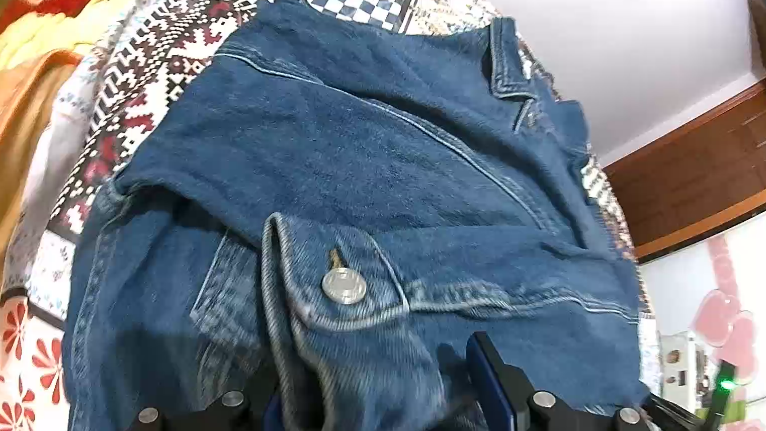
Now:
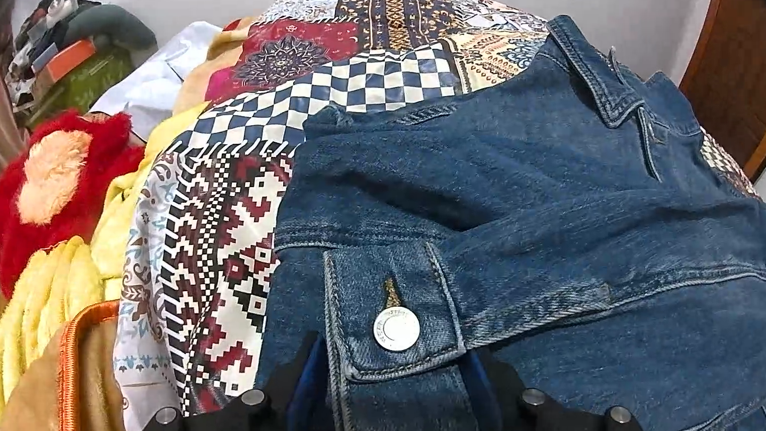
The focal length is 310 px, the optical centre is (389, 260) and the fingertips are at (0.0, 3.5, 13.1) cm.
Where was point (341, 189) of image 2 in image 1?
[278, 37]
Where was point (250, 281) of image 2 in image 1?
[181, 77]
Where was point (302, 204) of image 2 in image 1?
[246, 36]
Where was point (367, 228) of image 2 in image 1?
[280, 64]
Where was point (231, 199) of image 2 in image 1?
[197, 24]
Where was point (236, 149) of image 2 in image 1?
out of view
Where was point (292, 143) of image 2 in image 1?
[259, 7]
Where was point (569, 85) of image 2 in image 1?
[479, 58]
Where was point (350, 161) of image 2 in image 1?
[294, 23]
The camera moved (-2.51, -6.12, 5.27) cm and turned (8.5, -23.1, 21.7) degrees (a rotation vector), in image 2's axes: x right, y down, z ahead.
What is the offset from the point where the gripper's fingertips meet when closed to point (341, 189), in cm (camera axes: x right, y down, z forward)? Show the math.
Same point in image 1: (278, 37)
Lens distortion: too large to triangulate
Depth ≈ 14.2 cm
Right of the camera = (x − centre x) × depth ÷ focal length = (341 − 389) × 14.2 ÷ 310 = -2.2 cm
Down from the camera = (y − centre y) × depth ÷ focal length = (189 − 260) × 14.2 ÷ 310 = -3.3 cm
From the fingertips = (right, down, depth) − fingertips = (-2.2, -3.3, 14.2) − (0.0, 3.5, 13.1) = (-2.2, -6.8, 1.1) cm
Is that point where the fingertips would close? no
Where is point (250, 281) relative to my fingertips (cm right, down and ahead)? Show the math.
Same point in image 1: (181, 77)
Lens distortion: too large to triangulate
Depth ≈ 15.5 cm
Right of the camera ≈ -7.6 cm
Down from the camera ≈ 1.1 cm
From the fingertips = (right, down, depth) − fingertips = (-7.6, 1.1, 15.5) − (0.0, 3.5, 13.1) = (-7.6, -2.4, 2.4) cm
Is that point where the fingertips would close? no
